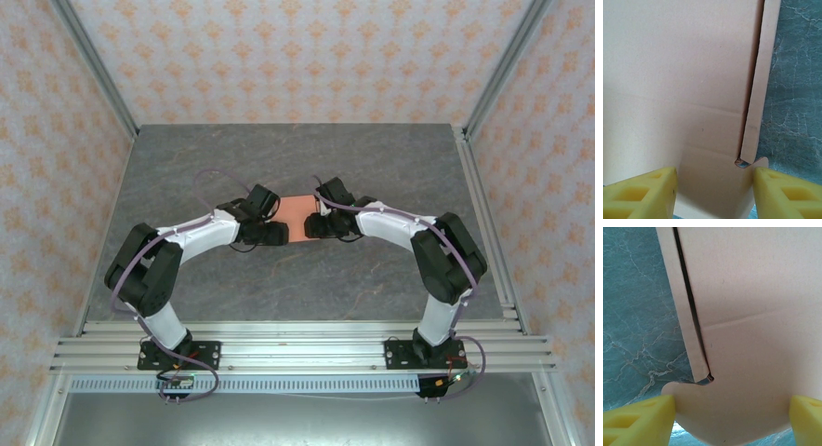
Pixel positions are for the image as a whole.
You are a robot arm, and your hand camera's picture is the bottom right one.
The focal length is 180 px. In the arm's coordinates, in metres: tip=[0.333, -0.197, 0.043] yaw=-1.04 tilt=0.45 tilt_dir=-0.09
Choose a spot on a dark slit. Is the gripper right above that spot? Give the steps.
Dark slit: at (691, 300)
Spot straight below the gripper: (730, 400)
Offset right in the picture ≈ -0.018 m
Offset up in the picture ≈ 0.054 m
Picture right, in the arm's axes = (cos(yaw), sin(yaw)) = (cos(-1.04), sin(-1.04)) = (0.506, -0.862)
Picture up, in the arm's axes = (-sin(yaw), cos(yaw)) = (0.862, 0.506)
Move = offset right × picture right + offset up × picture up = -0.018 × (0.506, -0.862) + 0.054 × (0.862, 0.506) = (0.037, 0.043) m
Goal = tip + move = (0.333, -0.197) + (0.037, 0.043) = (0.370, -0.154) m
Length of the move = √(0.037² + 0.043²) = 0.057 m
Lined up (within 0.02 m)? 0.057 ≥ 0.02, so no
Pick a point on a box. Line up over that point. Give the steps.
Box: at (777, 309)
Spot straight below the gripper: (730, 400)
Offset right in the picture ≈ 0.026 m
Offset up in the picture ≈ 0.048 m
Picture right, in the arm's axes = (cos(yaw), sin(yaw)) = (cos(-1.04), sin(-1.04)) = (0.506, -0.862)
Picture up, in the arm's axes = (-sin(yaw), cos(yaw)) = (0.862, 0.506)
Move = offset right × picture right + offset up × picture up = 0.026 × (0.506, -0.862) + 0.048 × (0.862, 0.506) = (0.055, 0.002) m
Goal = tip + move = (0.333, -0.197) + (0.055, 0.002) = (0.388, -0.195) m
Length of the move = √(0.055² + 0.002²) = 0.055 m
Already lined up (within 0.02 m)? 0.055 ≥ 0.02, so no
